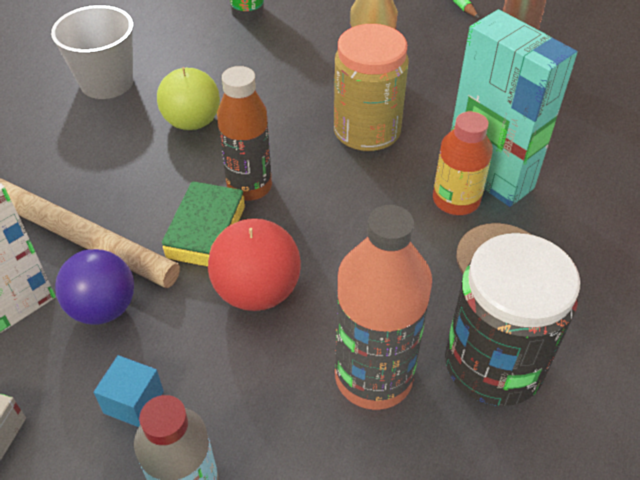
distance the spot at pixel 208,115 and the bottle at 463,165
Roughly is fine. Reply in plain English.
A string stretched from the spot at pixel 208,115 to the bottle at 463,165 would measure 29 centimeters.
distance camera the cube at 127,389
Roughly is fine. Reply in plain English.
Relative to the camera, the cube at 127,389 sits at a depth of 59 centimeters.
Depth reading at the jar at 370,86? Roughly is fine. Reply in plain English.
By my estimate, the jar at 370,86 is 74 centimeters from the camera.
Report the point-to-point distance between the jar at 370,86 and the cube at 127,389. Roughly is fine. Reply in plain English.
Measured point to point, the jar at 370,86 and the cube at 127,389 are 38 centimeters apart.
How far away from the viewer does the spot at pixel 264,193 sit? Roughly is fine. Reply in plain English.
The spot at pixel 264,193 sits 77 centimeters from the camera.
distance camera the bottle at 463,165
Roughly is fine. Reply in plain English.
In camera coordinates, the bottle at 463,165 has a depth of 70 centimeters.
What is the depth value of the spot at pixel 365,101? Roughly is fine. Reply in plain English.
The camera is separated from the spot at pixel 365,101 by 76 centimeters.
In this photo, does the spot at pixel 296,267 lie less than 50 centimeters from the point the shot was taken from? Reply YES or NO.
NO
